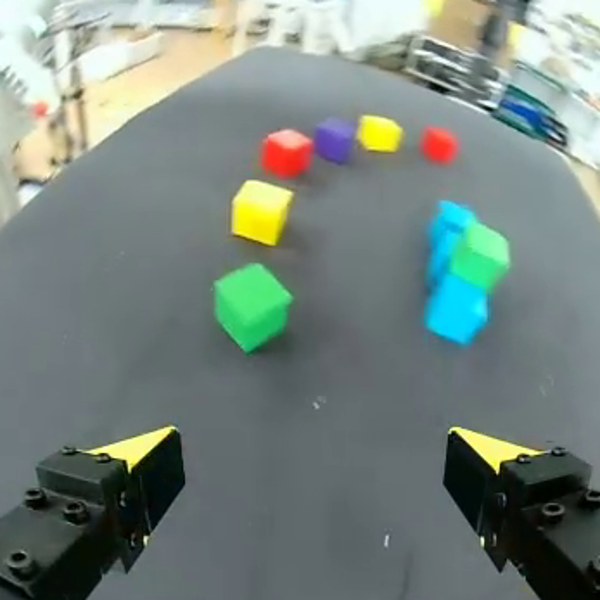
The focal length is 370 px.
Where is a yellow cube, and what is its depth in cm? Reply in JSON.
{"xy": [260, 204], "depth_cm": 23.0}
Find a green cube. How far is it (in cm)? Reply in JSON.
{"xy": [479, 261], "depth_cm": 21.3}
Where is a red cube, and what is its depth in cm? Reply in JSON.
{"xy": [287, 149], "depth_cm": 28.6}
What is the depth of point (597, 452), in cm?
20.8
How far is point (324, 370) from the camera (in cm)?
20.3
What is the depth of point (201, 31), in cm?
325.9
